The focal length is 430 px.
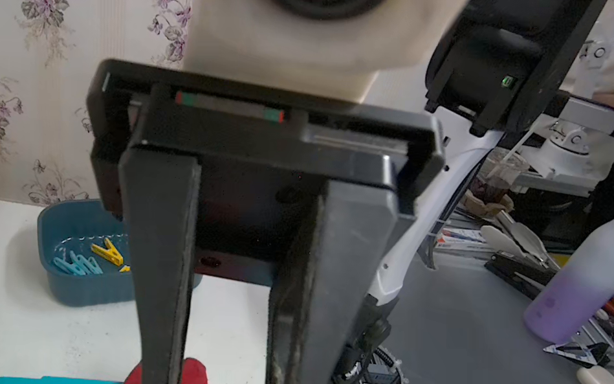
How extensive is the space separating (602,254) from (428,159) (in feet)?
2.320

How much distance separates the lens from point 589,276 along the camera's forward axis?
0.743 m

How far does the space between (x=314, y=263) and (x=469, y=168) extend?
372mm

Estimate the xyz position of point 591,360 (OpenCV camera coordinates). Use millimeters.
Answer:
(434, 255, 771)

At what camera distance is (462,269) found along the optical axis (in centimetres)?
90.1

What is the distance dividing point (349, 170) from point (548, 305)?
774 mm

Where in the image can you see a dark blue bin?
[81,263]

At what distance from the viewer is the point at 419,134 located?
0.140 m

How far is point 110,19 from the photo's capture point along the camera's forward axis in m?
0.637

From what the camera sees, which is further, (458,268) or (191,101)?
(458,268)

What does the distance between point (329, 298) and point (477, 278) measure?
0.834 meters

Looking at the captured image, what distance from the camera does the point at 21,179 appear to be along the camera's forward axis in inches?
28.22

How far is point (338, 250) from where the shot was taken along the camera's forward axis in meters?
0.123

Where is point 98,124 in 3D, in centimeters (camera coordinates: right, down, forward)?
(-6.6, -2.0, 13.1)

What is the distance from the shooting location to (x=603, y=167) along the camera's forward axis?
1.412 meters

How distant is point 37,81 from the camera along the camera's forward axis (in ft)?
2.138

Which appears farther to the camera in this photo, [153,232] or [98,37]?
[98,37]
